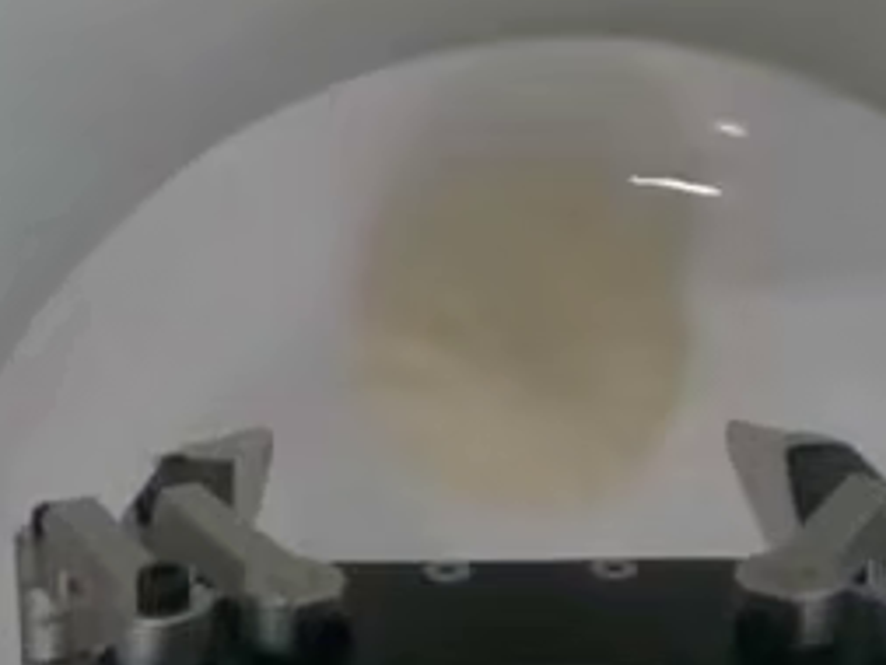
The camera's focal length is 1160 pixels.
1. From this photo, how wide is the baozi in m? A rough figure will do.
~0.08 metres
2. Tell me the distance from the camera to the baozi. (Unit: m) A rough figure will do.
~0.29 metres
